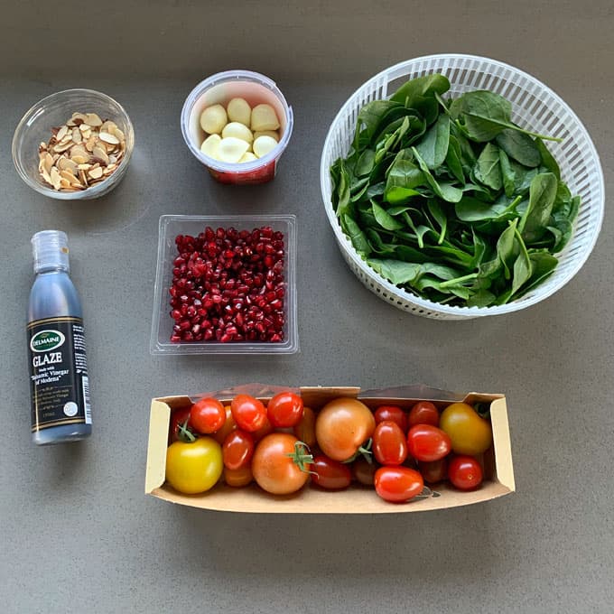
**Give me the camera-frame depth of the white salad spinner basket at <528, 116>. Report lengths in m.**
0.757

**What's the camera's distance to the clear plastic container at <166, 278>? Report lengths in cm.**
76.8

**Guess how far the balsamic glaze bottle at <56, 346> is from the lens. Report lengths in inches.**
28.3

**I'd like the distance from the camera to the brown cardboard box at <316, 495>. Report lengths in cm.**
69.4

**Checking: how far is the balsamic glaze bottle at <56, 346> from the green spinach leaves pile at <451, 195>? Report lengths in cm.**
33.5

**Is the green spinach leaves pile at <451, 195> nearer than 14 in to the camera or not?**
no

